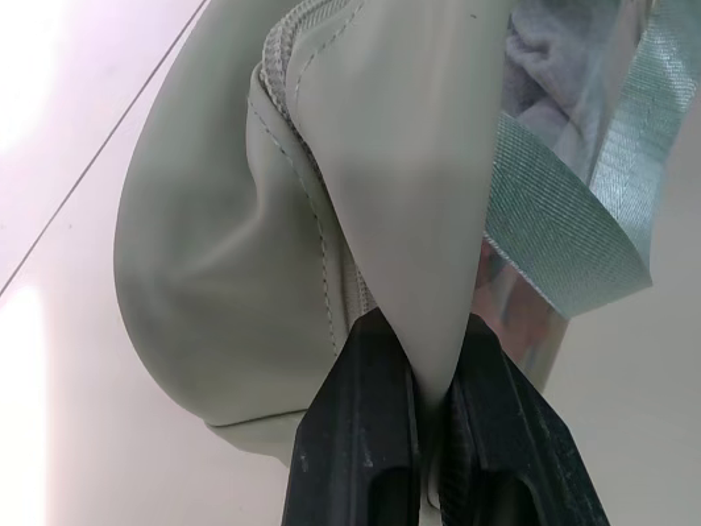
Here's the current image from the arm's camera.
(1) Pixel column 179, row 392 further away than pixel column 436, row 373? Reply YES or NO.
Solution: YES
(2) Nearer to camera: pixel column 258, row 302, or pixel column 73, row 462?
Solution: Closer: pixel column 258, row 302
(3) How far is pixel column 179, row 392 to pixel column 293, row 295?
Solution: It comes to 1.6 inches.
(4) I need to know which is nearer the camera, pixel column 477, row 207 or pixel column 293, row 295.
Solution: Pixel column 477, row 207 is in front.
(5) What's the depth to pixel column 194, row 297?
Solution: Looks like 3.9 inches.
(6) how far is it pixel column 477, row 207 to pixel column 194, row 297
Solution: That's roughly 2.3 inches.
